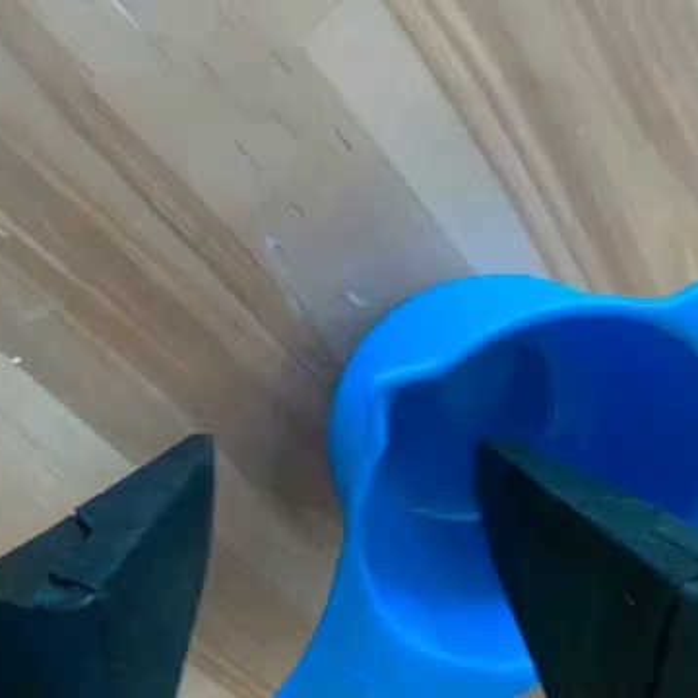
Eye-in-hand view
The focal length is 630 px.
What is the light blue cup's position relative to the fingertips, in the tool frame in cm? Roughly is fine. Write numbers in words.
right six centimetres, then up zero centimetres, then forward three centimetres
